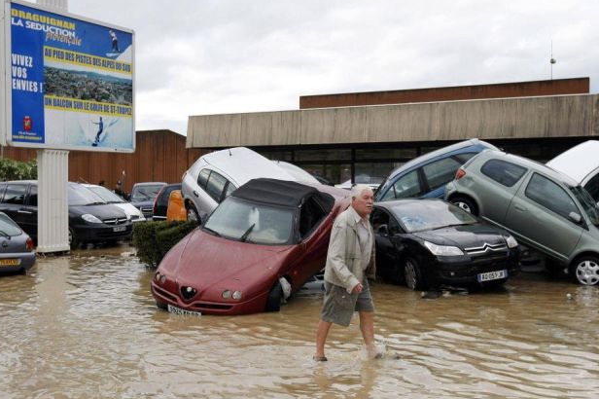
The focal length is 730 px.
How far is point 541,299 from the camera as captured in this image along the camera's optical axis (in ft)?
35.8

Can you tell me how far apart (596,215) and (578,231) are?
1.99ft

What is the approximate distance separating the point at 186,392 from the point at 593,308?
6378 mm

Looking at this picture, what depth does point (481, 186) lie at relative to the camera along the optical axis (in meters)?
13.3

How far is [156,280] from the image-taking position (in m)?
10.1

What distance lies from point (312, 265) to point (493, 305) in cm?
262

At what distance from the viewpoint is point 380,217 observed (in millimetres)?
12640

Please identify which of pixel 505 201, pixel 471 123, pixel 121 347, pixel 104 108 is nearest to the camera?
pixel 121 347

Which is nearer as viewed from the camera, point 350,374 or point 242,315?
point 350,374

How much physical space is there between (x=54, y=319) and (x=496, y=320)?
18.6ft

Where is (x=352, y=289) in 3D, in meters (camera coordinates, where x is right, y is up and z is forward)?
(0.49, -0.82, 6.71)

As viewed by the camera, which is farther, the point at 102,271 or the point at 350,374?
the point at 102,271

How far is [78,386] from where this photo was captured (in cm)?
635

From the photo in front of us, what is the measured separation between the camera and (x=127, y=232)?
1897 cm

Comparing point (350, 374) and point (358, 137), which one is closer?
point (350, 374)

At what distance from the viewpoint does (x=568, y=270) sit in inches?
486

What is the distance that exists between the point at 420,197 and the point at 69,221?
8976mm

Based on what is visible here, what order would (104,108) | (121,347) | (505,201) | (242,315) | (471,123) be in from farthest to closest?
(471,123) > (104,108) > (505,201) > (242,315) > (121,347)

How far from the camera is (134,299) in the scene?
11172mm

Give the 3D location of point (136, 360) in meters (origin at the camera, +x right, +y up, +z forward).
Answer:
(-1.62, -1.60, 7.28)

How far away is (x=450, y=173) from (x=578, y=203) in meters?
3.11

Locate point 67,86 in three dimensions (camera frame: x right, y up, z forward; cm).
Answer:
(-543, 265, 1720)

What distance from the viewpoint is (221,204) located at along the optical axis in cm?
1154
